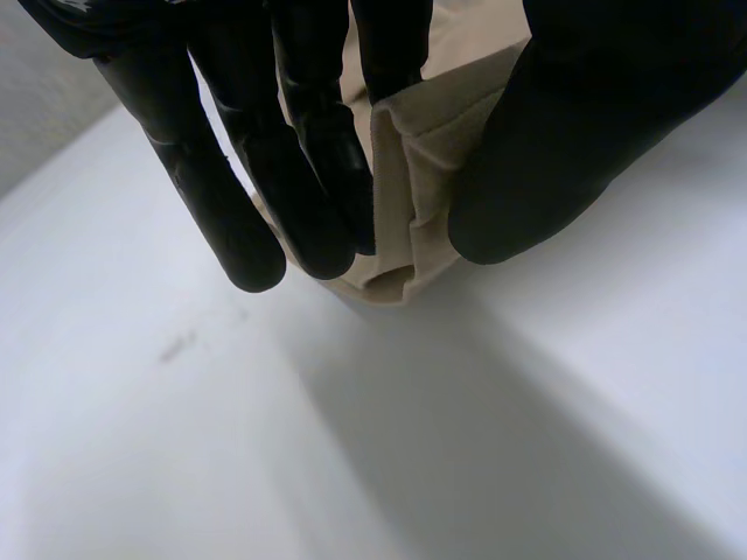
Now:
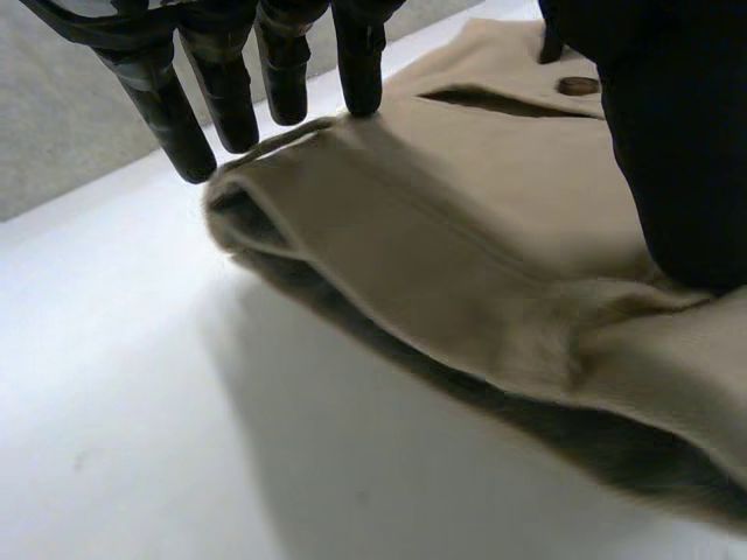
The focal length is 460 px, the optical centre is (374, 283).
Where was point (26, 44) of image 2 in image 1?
out of view
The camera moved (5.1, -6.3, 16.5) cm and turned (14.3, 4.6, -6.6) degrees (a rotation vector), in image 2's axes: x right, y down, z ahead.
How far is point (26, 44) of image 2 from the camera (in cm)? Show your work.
Same point in image 1: out of view, so can't triangulate
Estimated depth ~ 49.7 cm
